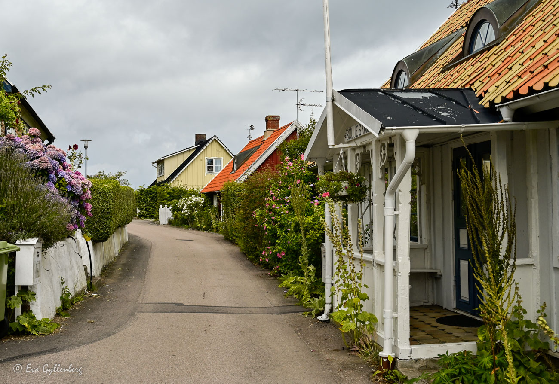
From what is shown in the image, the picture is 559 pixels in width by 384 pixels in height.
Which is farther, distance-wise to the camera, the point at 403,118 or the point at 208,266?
the point at 208,266

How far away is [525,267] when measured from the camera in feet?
17.9

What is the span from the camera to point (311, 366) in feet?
19.6

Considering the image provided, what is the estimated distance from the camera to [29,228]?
744 centimetres

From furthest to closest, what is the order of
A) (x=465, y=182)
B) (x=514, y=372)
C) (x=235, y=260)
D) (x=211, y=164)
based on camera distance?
(x=211, y=164), (x=235, y=260), (x=465, y=182), (x=514, y=372)

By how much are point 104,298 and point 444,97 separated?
298 inches

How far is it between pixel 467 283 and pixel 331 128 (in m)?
2.93

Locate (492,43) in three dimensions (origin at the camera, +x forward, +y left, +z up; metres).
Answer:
(7.64, -3.29, 2.29)

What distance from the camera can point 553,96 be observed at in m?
4.69

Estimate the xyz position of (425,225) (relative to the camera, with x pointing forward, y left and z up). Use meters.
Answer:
(7.92, -2.33, -0.54)

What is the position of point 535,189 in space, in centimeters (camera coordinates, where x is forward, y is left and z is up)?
(544, -281, 3)

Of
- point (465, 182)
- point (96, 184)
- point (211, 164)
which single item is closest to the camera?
point (465, 182)

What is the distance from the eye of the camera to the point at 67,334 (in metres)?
7.21

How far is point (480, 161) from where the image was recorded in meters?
6.66

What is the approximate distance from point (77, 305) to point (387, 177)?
6.09 m

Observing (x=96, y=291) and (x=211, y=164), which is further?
(x=211, y=164)

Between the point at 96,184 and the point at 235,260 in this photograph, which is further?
the point at 235,260

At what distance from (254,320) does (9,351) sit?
12.0 feet

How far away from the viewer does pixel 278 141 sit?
25953 mm

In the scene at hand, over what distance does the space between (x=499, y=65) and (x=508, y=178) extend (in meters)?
1.84

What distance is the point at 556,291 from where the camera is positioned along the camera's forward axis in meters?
5.25

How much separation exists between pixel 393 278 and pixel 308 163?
5929 millimetres

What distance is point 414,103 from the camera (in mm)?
5781
